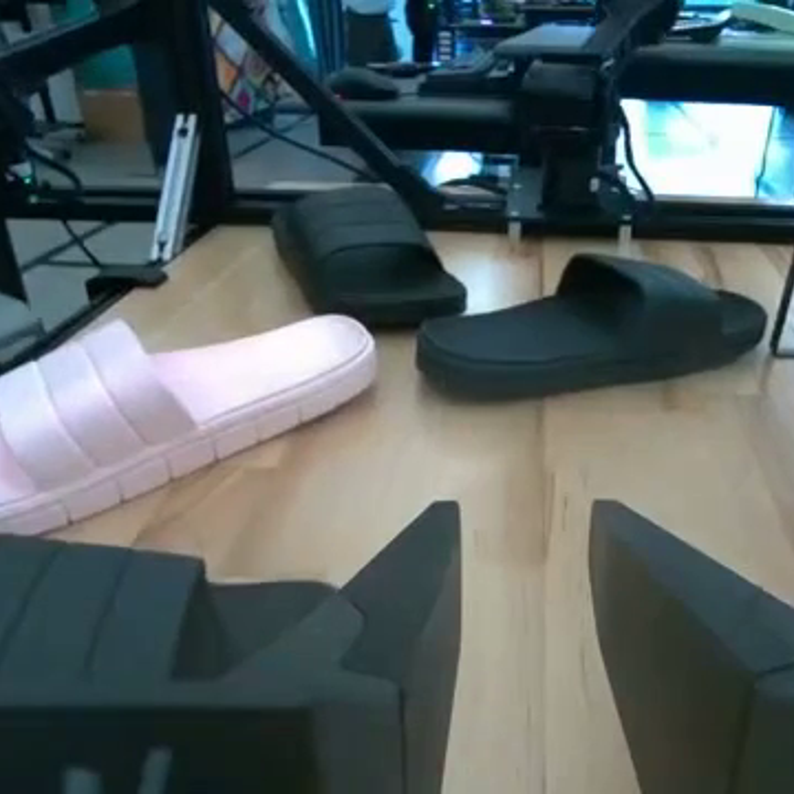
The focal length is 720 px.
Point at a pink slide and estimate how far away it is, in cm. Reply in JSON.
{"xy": [106, 417], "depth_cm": 32.2}
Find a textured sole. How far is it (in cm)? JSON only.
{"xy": [170, 462], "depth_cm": 34.7}
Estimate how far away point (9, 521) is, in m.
0.316
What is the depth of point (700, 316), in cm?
44.7
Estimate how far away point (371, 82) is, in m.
1.072
